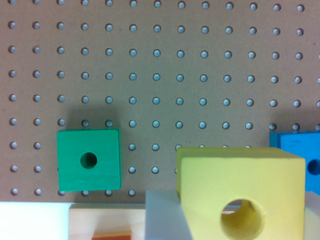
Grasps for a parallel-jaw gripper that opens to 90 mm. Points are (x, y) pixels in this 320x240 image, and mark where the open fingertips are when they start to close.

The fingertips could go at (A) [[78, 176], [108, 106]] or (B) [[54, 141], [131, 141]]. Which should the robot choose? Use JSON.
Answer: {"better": "B", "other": "finger_hits_object"}

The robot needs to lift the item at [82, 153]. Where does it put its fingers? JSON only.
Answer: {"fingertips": [[53, 156], [133, 155]]}

